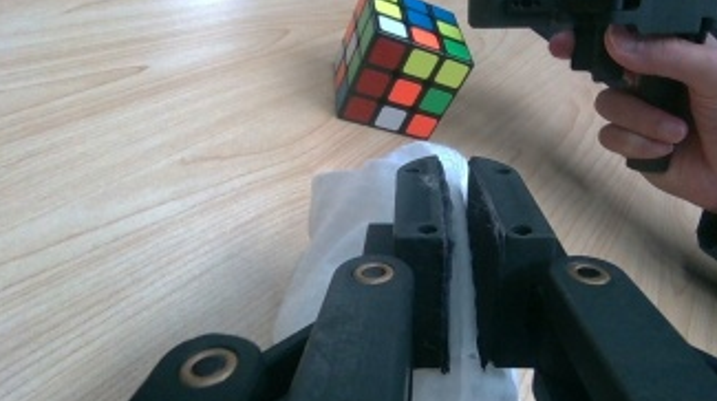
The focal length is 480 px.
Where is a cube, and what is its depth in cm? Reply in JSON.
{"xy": [402, 67], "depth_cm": 24.4}
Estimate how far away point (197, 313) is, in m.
0.158
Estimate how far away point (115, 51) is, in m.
0.224
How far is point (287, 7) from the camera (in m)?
0.320
